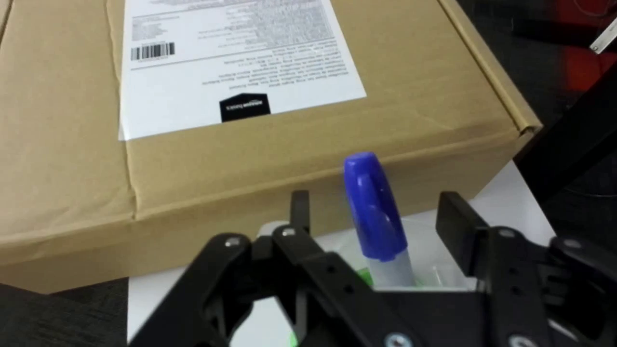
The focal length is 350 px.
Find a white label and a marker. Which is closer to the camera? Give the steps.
White label: at (232, 62), depth ≈ 21.1 cm
Marker: at (378, 212), depth ≈ 15.2 cm
Depths: 15.2 < 21.1
Closer to the camera: marker
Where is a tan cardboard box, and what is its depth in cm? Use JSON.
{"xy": [241, 159], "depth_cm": 17.7}
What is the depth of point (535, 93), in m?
1.309
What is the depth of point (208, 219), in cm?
17.7
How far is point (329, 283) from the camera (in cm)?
8.9
